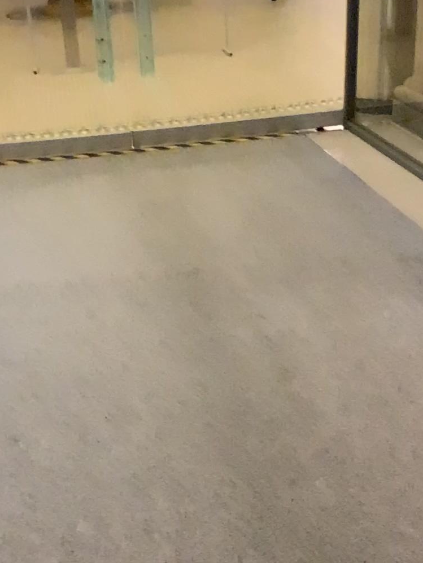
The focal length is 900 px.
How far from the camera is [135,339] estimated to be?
3.08 meters

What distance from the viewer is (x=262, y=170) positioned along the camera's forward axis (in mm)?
4886

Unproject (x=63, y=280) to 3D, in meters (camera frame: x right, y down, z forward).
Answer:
(-0.60, -0.01, 3.62)

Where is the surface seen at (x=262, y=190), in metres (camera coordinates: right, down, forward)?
(0.25, -0.45, 4.56)

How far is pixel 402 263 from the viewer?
3616 mm

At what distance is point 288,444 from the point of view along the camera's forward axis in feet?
7.98

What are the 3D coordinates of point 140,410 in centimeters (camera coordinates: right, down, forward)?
(-21, 38, 263)

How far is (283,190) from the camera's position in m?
4.55

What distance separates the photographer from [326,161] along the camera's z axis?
4.98m

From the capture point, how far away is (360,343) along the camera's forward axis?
9.75 ft

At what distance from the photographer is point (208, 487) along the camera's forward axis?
7.44ft

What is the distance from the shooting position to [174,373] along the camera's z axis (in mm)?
2836
